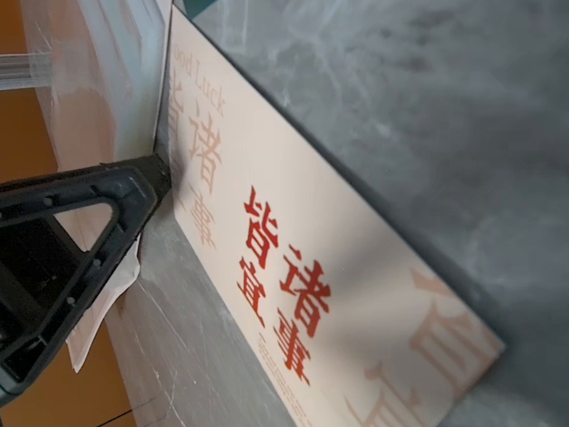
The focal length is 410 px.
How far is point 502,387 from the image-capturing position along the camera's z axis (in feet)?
0.22

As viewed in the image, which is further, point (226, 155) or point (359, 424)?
point (226, 155)

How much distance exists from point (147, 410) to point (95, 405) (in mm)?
278

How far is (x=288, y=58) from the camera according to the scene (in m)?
0.10

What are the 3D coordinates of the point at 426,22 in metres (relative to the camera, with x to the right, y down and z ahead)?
(0.023, -0.028, 0.065)

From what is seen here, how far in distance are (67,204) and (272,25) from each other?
101 millimetres

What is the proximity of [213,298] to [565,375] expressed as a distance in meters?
0.15

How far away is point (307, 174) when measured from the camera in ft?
0.34

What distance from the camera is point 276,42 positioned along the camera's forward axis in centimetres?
10.1

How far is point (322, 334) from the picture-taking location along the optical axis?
0.11m

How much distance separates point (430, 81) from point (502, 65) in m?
0.01

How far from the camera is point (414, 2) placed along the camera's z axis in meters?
0.07

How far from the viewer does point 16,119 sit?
0.78 meters

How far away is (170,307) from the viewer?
10.42 inches

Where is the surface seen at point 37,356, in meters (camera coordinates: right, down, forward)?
(-0.092, 0.050, 0.155)

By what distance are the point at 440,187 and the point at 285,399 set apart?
0.343ft

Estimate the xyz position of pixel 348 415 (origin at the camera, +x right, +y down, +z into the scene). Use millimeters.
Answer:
(18, 52, 110)

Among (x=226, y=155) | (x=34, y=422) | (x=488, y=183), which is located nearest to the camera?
(x=488, y=183)

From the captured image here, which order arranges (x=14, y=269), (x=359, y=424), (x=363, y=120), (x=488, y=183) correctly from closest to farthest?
(x=488, y=183)
(x=363, y=120)
(x=359, y=424)
(x=14, y=269)

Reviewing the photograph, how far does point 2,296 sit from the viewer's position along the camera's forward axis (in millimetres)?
153

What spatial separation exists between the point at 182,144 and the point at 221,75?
5.1 cm

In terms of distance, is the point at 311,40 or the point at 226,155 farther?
the point at 226,155

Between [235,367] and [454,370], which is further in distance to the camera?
[235,367]
